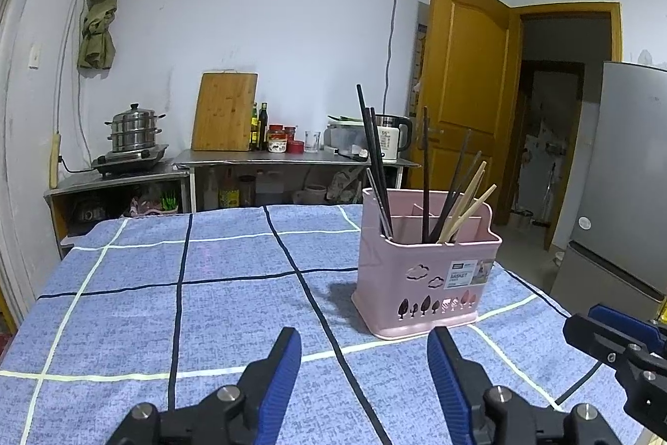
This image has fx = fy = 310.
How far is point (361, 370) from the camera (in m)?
0.273
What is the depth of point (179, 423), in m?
0.063
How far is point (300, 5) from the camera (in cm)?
130.1
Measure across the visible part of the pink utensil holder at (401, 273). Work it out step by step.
Real size ≈ 15.2 cm
Edge pixels: (358, 260), (489, 273)
Size in the image = √((489 − 358)² + (273 − 260)²) = 132 px
